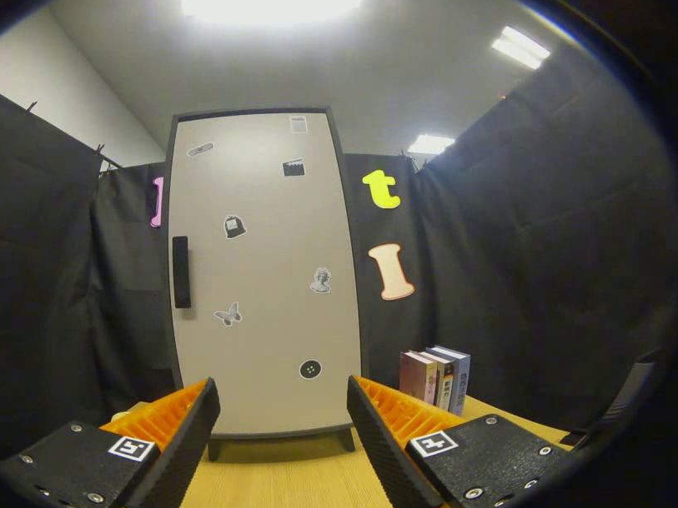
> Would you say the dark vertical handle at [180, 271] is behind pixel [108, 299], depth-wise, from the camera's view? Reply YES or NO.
NO
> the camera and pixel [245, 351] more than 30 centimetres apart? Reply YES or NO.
YES
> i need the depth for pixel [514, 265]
It's roughly 76.0 centimetres from the lens.
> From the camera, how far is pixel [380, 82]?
Roughly 205.6 centimetres from the viewpoint.
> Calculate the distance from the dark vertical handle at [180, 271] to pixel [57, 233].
The distance is about 110.7 centimetres.
